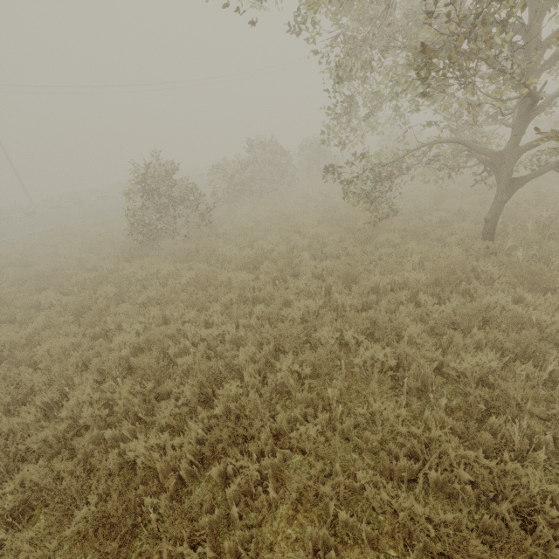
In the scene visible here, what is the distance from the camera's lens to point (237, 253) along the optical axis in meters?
9.57

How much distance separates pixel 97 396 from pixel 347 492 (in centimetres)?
418

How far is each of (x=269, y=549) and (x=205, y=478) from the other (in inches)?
45.4

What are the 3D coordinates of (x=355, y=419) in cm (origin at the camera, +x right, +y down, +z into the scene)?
(109, 199, 397)

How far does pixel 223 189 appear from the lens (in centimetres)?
1672

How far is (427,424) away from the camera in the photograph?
3633mm

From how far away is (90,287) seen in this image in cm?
911

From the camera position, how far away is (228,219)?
1413 cm

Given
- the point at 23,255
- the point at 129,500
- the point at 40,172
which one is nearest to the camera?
the point at 129,500

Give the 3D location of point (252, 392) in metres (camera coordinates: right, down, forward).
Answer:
(-0.37, 1.58, 3.92)

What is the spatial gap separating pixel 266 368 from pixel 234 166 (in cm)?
1535

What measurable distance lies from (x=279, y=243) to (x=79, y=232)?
14.2 meters

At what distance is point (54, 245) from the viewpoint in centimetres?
1504

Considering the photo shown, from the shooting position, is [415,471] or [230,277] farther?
[230,277]

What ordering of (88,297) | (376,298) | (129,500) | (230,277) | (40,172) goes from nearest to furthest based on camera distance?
1. (129,500)
2. (376,298)
3. (230,277)
4. (88,297)
5. (40,172)

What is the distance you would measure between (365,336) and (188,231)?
10.2 metres

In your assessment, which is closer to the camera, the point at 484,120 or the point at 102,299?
the point at 102,299

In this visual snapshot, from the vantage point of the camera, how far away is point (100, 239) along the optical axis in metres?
15.0

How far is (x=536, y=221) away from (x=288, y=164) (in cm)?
1420

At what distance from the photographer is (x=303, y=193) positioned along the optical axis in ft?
55.1

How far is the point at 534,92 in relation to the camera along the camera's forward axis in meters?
4.86

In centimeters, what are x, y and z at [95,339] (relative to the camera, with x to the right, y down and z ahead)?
(-449, 146, 683)

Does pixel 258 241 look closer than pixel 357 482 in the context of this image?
No
